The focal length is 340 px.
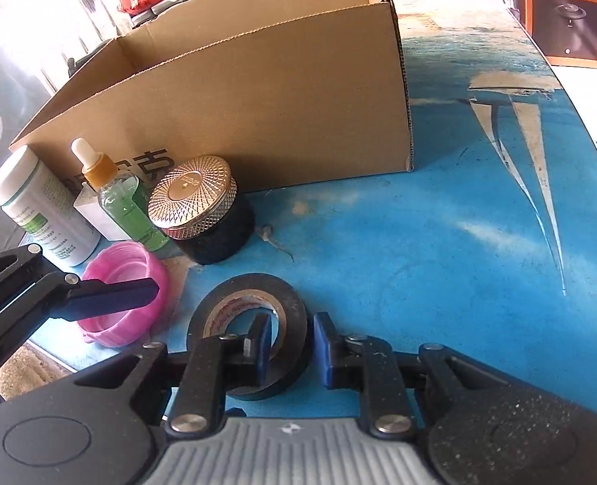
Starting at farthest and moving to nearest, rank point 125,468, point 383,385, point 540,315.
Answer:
point 540,315 > point 383,385 > point 125,468

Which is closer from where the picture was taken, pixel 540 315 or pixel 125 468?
pixel 125 468

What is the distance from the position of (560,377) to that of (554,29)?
142.8cm

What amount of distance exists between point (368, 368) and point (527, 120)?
0.247 m

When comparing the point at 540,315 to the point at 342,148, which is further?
the point at 342,148

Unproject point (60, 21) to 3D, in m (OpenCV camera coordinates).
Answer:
(-1.202, -1.125, 1.173)

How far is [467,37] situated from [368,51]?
0.278m

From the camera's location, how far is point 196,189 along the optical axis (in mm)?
197

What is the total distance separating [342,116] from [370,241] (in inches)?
2.92

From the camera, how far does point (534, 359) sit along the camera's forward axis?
13.0cm

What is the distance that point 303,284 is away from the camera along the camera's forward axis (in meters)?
0.191

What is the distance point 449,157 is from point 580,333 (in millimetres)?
144

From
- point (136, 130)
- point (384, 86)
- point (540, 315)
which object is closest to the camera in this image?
point (540, 315)

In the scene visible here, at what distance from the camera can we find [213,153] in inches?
8.73

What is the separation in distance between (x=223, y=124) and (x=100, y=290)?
4.73 inches

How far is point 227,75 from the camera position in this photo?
0.171 metres

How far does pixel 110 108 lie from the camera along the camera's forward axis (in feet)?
0.629

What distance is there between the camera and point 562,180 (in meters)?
0.178

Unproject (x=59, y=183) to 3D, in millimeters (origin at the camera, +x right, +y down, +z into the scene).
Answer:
(-199, -49, 237)

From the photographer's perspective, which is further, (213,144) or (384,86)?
(213,144)

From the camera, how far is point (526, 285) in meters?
0.152

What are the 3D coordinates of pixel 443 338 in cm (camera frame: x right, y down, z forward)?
(6.9, 4.6, 15.1)

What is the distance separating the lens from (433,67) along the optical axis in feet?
0.965
